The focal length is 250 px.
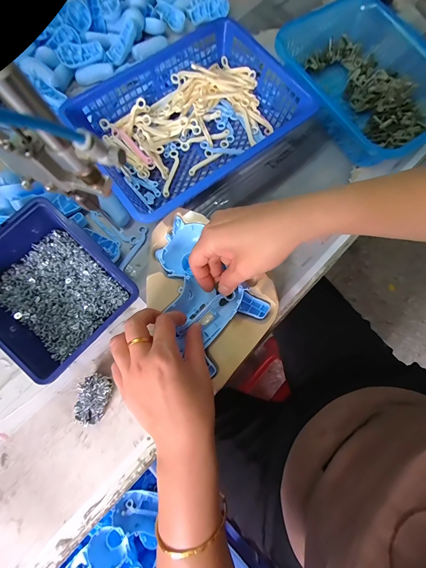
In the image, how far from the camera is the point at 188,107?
0.391 m

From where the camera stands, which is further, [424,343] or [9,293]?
[424,343]

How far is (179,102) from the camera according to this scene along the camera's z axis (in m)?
0.384

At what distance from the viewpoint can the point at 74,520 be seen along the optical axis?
0.931 feet

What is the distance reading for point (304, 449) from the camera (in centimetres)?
32.6

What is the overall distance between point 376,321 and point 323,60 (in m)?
0.922

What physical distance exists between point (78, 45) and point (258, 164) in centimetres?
34.7

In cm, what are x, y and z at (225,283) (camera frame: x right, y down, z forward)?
(1.3, 0.0, 27.6)

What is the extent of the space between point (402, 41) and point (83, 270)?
0.555 m

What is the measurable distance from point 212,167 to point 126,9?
11.90 inches

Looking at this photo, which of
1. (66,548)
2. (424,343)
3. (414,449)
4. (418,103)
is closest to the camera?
(414,449)

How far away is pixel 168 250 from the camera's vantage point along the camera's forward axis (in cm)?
32.8

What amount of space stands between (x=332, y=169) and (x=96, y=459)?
0.498 metres

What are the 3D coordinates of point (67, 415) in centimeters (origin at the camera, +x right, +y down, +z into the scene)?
(-17.6, 15.9, 30.8)

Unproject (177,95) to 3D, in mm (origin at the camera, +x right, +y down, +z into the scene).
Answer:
(-55, -289, 391)

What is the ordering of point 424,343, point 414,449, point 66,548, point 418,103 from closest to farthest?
point 414,449 < point 66,548 < point 418,103 < point 424,343

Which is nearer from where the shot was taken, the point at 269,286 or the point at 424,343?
the point at 269,286

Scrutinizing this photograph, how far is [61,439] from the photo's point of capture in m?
0.304

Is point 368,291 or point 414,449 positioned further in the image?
point 368,291

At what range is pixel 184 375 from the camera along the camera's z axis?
0.726 ft

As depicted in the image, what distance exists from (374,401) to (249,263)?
0.266 m

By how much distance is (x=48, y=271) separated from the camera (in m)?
0.319

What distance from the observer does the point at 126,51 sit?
423mm
